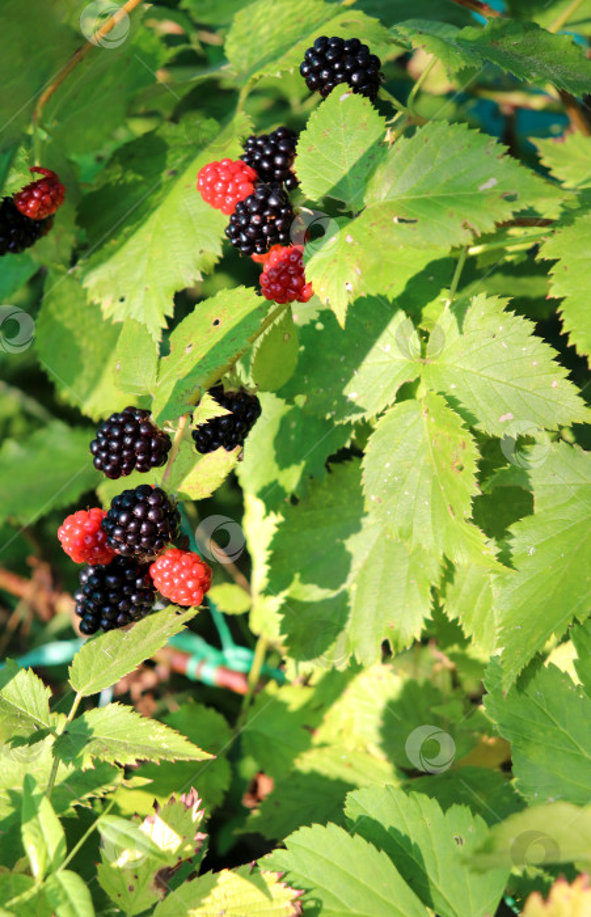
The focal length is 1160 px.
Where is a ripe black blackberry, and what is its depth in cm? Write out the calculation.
Location: (341, 67)
Edges: (303, 60), (380, 74)
Size in the image = sqrt((380 - 303)**2 + (74 - 60)**2) = 78 px
Real size ~ 2.1 cm
Depth = focal length * real size / size in the image = 1160 * 2.1 / 78 = 31.2 cm
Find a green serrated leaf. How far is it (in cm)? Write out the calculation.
Location: (157, 223)
Edges: (118, 320), (197, 121)
Size in the image = sqrt((197 - 118)**2 + (320 - 121)**2) = 214 px
Real size ~ 6.8 cm
Depth = focal length * real size / size in the image = 1160 * 6.8 / 214 = 36.9 cm
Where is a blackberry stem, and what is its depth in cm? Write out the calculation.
Location: (60, 732)
Edges: (47, 798), (77, 692)
Size in the image = sqrt((77 - 47)**2 + (798 - 692)**2) = 110 px
Real size ~ 2.9 cm
Depth = focal length * real size / size in the image = 1160 * 2.9 / 110 = 30.6 cm
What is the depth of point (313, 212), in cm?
32.3
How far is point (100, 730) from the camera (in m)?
0.30
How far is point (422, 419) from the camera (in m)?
0.31
